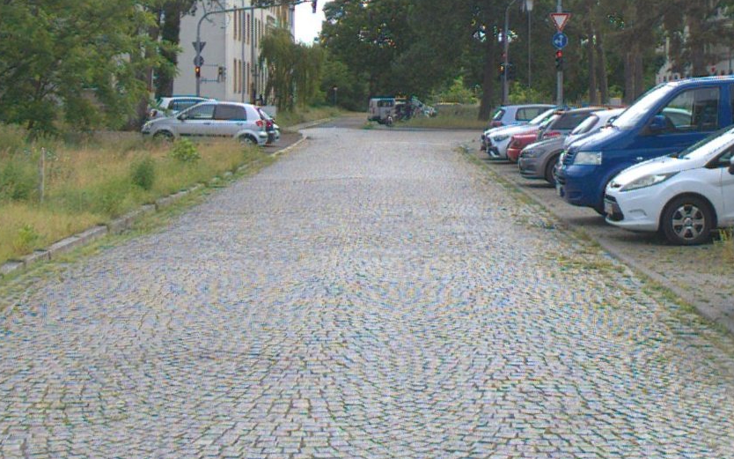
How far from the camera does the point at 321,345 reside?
30.3 feet

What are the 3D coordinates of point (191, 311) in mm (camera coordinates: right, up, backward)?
(-1327, -586, -10835)

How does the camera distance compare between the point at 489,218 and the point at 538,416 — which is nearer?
the point at 538,416

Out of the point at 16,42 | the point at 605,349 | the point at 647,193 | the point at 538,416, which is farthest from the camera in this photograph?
the point at 16,42

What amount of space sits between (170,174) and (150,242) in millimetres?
10476

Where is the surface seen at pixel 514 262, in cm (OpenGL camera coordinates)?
(147, -32, -1429)

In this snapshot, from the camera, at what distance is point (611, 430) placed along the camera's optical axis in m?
6.97

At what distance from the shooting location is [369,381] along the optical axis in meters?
8.03

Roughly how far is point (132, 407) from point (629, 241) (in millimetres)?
10267

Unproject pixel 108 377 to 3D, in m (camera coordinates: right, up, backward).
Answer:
(-1.48, -0.80, -8.28)

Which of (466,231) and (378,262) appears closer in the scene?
(378,262)

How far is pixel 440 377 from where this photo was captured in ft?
26.6

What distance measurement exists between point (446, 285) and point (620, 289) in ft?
5.57

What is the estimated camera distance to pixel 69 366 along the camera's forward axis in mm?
8650

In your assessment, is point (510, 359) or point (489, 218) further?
point (489, 218)

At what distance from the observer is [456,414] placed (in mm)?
7245

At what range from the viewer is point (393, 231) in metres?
17.5

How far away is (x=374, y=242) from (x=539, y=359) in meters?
7.40

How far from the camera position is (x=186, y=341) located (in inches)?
369

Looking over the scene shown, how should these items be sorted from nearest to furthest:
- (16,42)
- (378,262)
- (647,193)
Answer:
(378,262) < (647,193) < (16,42)

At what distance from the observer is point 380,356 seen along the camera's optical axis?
8.70 meters

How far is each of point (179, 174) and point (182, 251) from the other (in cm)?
1161

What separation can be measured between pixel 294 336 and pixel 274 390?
1.66 m
